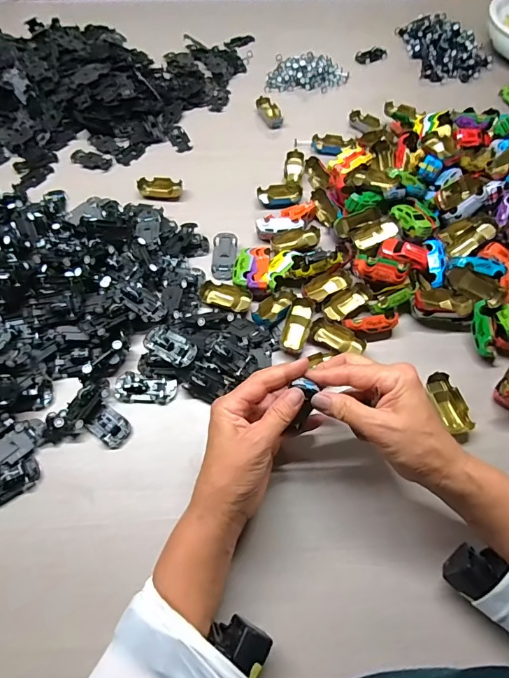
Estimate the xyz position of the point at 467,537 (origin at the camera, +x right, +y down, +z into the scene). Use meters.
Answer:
(0.188, 0.175, 0.357)

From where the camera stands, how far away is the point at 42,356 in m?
0.441

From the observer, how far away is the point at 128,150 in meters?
0.633

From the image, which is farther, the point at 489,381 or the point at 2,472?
the point at 489,381

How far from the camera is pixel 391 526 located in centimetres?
37.1

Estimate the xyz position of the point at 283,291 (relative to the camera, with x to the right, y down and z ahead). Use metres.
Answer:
(0.036, -0.058, 0.498)

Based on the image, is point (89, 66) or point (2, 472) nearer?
point (2, 472)

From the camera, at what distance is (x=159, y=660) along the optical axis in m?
0.268

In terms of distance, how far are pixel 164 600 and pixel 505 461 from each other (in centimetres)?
33.6

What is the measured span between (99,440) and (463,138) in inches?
24.95

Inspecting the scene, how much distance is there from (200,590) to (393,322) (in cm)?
32.7

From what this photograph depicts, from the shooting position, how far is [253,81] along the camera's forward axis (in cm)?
73.4

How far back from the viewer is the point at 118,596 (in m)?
0.354

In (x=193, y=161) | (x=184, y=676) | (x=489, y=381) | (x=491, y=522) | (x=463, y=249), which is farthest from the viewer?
(x=193, y=161)

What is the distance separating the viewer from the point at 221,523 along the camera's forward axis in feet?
0.995

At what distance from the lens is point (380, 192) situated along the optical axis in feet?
1.795

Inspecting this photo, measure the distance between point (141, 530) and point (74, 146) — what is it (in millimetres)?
580

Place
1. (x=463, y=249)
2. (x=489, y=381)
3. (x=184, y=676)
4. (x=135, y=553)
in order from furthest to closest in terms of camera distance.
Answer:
(x=463, y=249)
(x=489, y=381)
(x=135, y=553)
(x=184, y=676)

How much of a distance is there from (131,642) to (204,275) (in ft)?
1.200

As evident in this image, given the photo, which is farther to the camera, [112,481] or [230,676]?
[112,481]

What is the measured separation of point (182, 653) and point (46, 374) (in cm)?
29.8

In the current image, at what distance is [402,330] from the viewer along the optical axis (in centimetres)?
47.7

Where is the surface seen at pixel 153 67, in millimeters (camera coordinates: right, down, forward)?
(-187, -502, 747)
